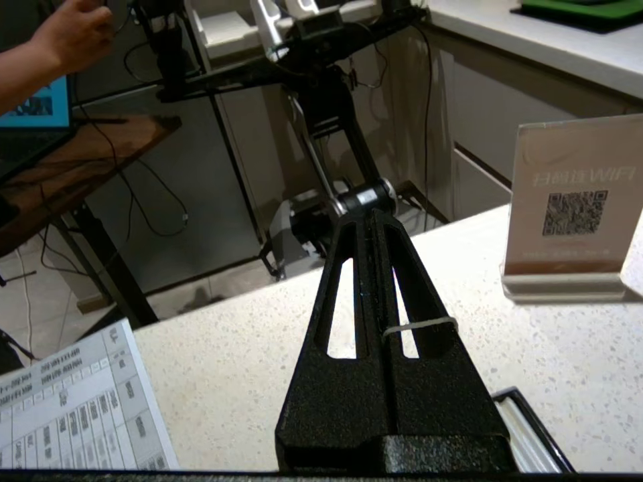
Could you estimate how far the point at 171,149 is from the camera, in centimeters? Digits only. 148.9
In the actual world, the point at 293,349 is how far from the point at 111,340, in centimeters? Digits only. 19.2
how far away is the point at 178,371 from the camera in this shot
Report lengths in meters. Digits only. 0.394
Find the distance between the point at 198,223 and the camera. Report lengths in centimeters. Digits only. 171.6
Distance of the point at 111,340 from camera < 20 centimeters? no
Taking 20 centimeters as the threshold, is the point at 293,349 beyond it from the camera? yes
